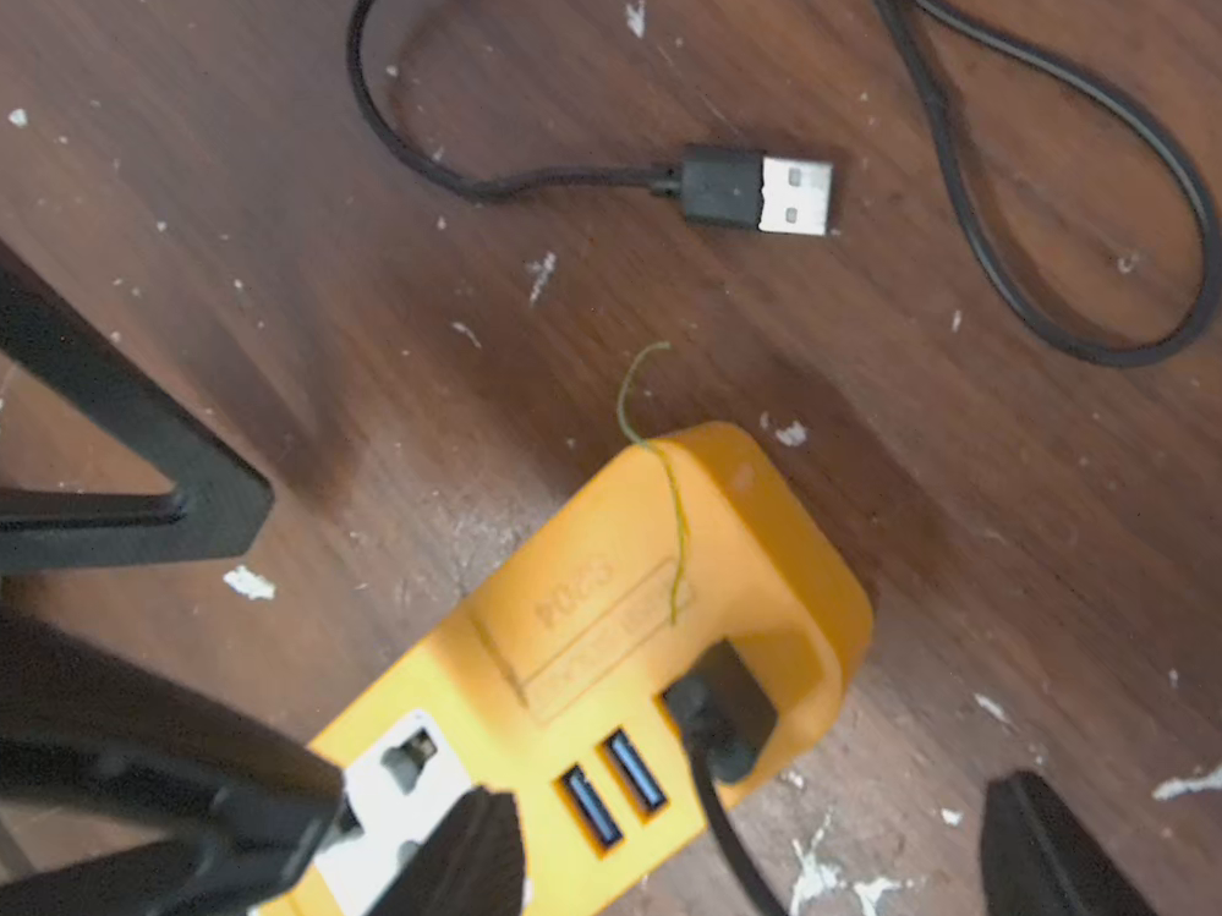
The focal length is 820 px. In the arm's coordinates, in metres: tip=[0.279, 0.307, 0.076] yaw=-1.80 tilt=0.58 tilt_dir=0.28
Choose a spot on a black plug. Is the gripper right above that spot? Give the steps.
Black plug: at (719, 712)
Spot straight below the gripper: (762, 752)
Offset right in the picture ≈ -0.006 m
Offset up in the picture ≈ 0.005 m
Picture right, in the arm's axes = (cos(yaw), sin(yaw)) = (cos(-1.80), sin(-1.80)) = (-0.227, -0.974)
Picture up, in the arm's axes = (-sin(yaw), cos(yaw)) = (0.974, -0.227)
Move = offset right × picture right + offset up × picture up = -0.006 × (-0.227, -0.974) + 0.005 × (0.974, -0.227) = (0.006, 0.005) m
Goal = tip + move = (0.279, 0.307) + (0.006, 0.005) = (0.285, 0.312) m
Distance to move = √(0.006² + 0.005²) = 0.008 m
Lined up (within 0.02 m)? 0.008 < 0.02, so yes
